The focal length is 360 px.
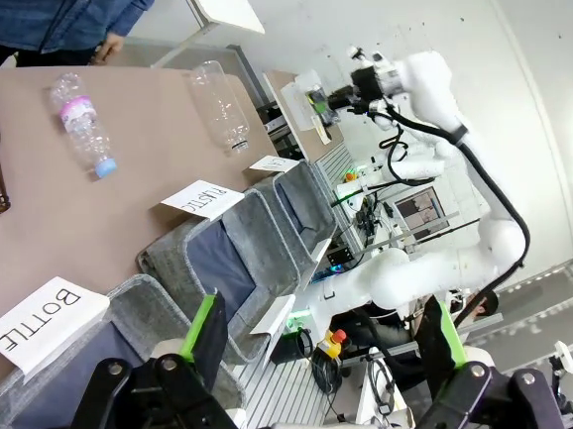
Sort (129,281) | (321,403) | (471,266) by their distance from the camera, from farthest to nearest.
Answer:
(321,403)
(471,266)
(129,281)

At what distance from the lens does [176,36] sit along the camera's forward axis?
2457mm

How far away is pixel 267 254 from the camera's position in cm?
75.3

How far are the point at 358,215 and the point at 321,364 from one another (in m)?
1.338

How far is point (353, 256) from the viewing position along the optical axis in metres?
2.199

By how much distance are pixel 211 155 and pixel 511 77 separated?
3373mm

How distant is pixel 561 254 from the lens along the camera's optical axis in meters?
3.286

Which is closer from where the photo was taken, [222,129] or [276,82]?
[222,129]

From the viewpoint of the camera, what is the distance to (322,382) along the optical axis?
1.090 meters

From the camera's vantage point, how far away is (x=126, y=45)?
6.626ft

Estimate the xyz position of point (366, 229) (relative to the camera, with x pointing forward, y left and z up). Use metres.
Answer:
(2.400, -0.541, -0.100)

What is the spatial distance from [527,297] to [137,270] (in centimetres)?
438.8

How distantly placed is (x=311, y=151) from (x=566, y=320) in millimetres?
3349

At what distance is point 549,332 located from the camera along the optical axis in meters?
2.938

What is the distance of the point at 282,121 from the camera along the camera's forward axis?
204.8 centimetres

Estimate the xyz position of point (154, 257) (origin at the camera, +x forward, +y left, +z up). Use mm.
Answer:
(502, 194, -62)

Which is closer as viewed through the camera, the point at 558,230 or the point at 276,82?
the point at 276,82

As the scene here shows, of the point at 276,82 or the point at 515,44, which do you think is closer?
the point at 276,82

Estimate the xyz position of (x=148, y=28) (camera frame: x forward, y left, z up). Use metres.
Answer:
(2.083, 0.939, 1.255)

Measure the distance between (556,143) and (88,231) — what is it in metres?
3.964

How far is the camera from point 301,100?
2.101 m

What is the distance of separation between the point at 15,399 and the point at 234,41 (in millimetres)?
3701

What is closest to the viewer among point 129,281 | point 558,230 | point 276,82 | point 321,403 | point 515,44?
point 129,281
